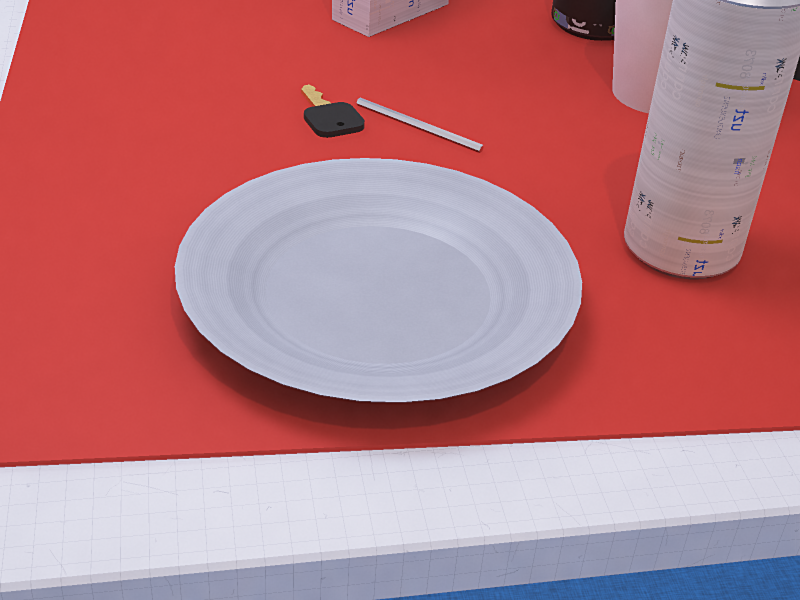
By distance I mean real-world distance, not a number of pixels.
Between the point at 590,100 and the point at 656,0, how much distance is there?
7.2 centimetres

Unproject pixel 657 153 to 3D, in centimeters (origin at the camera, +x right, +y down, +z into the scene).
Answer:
(10.8, -6.1, 49.9)

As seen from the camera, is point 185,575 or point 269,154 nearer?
point 185,575

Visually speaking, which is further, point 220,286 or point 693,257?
point 693,257

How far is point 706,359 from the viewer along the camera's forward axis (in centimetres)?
48.4

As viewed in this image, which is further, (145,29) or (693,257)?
(145,29)

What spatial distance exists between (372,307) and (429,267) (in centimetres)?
3.8

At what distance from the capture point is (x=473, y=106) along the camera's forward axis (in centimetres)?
64.0

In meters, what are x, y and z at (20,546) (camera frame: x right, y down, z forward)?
(-0.124, 0.081, 0.392)

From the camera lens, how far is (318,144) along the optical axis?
599 millimetres

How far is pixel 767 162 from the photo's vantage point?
50.0 cm

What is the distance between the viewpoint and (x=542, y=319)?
0.476 meters

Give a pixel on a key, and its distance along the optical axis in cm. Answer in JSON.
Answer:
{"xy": [330, 115], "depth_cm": 61.6}

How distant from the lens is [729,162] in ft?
1.593

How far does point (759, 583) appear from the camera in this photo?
138.5cm

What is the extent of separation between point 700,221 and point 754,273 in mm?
48

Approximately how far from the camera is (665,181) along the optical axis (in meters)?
0.501

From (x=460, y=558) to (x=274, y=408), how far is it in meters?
0.091
